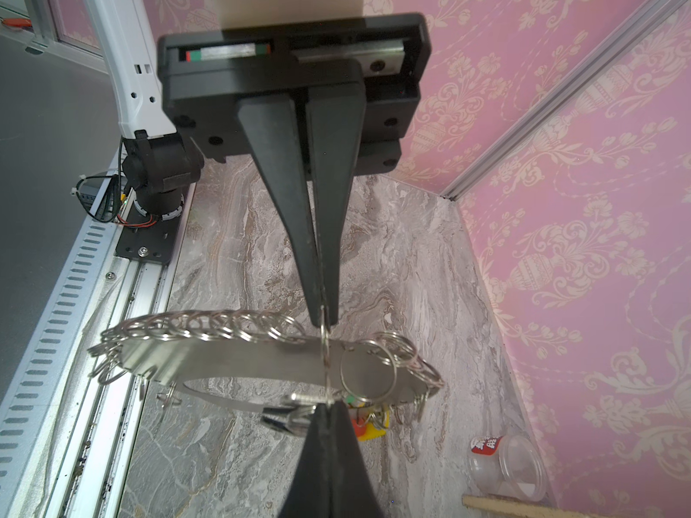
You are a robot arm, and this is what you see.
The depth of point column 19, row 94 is four hundred thirty millimetres.
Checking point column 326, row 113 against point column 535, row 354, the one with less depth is point column 326, row 113.
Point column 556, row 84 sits six hundred ninety-nine millimetres from the camera.
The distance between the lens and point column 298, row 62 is one hundred four millimetres.
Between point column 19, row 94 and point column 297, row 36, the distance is six hundred twenty-three millimetres.
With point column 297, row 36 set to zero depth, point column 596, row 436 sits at four hundred fifty-nine millimetres.
